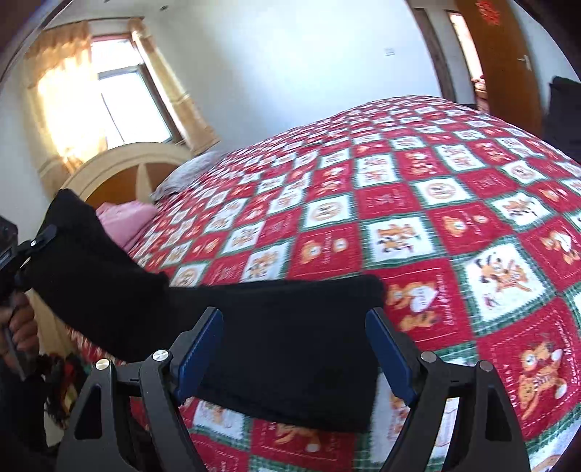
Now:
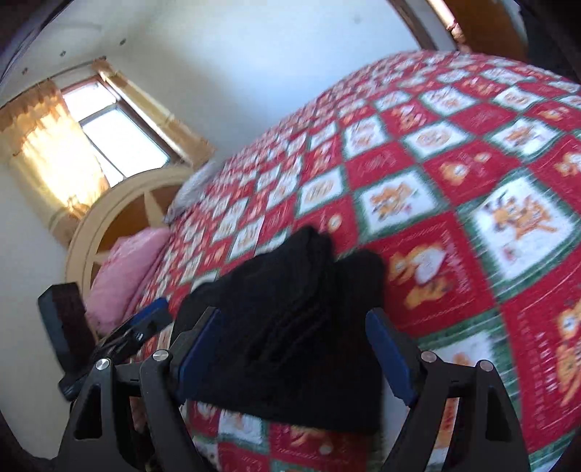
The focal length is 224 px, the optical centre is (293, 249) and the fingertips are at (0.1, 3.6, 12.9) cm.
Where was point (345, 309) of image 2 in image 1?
[347, 322]
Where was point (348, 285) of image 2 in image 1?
[351, 303]
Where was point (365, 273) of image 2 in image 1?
[366, 294]
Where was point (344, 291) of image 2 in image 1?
[347, 306]
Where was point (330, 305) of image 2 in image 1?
[331, 317]
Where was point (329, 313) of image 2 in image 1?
[329, 325]
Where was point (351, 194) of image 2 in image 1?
[358, 222]
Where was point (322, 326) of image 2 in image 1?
[324, 334]
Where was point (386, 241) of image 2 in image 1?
[387, 271]
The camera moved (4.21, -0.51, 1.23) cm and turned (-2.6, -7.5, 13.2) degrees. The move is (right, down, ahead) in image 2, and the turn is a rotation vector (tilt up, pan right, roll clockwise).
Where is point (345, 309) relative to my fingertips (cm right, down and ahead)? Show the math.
In image 1: (347, 322)
Lens distortion: small
Without the rotation = (347, 322) rotated by (2.6, 7.5, -13.2) degrees = (393, 296)
Parallax in x = 393 - 345 = 48 px
Pixels from centre = 393 - 293 = 100 px
Depth = (focal length × move right - pixels from centre × move ahead) / parallax = (224 × 4.21 - 100 × 1.23) / 48 = (943.04 - 123) / 48 = 820.04 / 48 = 17.1 cm
Right of the camera ≈ 4.2 cm
Down from the camera ≈ 4.7 cm
Offset = (right, down, depth) - fingertips = (4.2, 4.7, 17.1) - (0.1, 3.6, 12.9) = (4.1, 1.1, 4.2) cm
Between the fingers? no
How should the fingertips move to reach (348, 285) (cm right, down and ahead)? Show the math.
In image 1: (351, 303)
Lens distortion: small
Without the rotation = (351, 303) rotated by (2.6, 7.5, -13.2) degrees = (393, 276)
Parallax in x = 393 - 348 = 45 px
Pixels from centre = 393 - 293 = 100 px
Depth = (focal length × move right - pixels from centre × move ahead) / parallax = (224 × 4.21 - 100 × 1.23) / 45 = (943.04 - 123) / 45 = 820.04 / 45 = 18.2 cm
Right of the camera ≈ 4.6 cm
Down from the camera ≈ 3.0 cm
Offset = (right, down, depth) - fingertips = (4.6, 3.0, 18.2) - (0.1, 3.6, 12.9) = (4.5, -0.6, 5.3) cm
Between the fingers? no
